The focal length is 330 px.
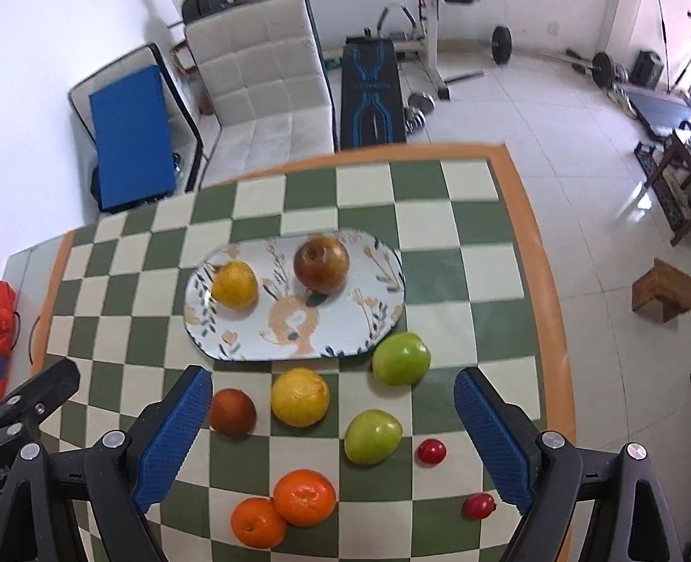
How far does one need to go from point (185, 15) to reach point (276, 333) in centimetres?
167.2

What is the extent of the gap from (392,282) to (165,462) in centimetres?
33.2

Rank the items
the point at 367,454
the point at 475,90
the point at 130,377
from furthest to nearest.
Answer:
1. the point at 475,90
2. the point at 130,377
3. the point at 367,454

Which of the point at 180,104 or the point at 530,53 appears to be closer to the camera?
the point at 180,104

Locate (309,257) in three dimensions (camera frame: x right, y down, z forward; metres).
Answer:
(-0.039, -0.026, 0.361)

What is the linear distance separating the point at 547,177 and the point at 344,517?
5.076 ft

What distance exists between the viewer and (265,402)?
362mm

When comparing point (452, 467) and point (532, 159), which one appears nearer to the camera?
point (452, 467)

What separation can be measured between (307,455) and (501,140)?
160.4cm

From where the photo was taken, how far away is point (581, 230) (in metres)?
1.159

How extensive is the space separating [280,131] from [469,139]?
3.102ft

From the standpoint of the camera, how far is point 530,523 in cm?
4.5

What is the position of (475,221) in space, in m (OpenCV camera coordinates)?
(0.177, -0.080, 0.423)

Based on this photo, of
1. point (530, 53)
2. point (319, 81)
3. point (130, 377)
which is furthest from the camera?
point (530, 53)

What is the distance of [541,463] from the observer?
0.064 metres

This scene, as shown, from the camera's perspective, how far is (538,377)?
332 mm

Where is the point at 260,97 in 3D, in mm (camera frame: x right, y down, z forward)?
(-277, -608, 953)

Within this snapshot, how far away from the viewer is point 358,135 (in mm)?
1347

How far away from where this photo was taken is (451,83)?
64.14 inches

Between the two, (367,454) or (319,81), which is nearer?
(367,454)

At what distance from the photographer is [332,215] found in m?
0.454

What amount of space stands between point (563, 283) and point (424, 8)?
5.139 feet

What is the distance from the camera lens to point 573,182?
1.259 meters
